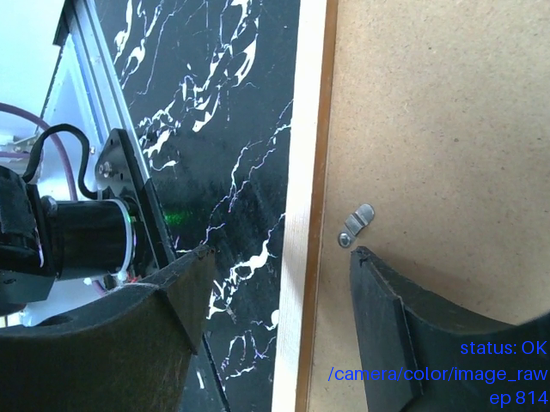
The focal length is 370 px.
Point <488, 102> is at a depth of 11.5 centimetres.
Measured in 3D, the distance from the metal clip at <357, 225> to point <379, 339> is 6.2 centimetres.
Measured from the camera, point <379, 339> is 9.5 centimetres away.
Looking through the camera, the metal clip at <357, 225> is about 15.1 centimetres away.
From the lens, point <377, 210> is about 14.6 centimetres away.
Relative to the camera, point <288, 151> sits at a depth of 19.6 centimetres.
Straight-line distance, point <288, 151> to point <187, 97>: 11.1 centimetres.
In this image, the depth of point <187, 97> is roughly 26.8 centimetres.
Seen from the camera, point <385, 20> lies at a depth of 14.2 centimetres.
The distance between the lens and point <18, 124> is 56.3 centimetres.
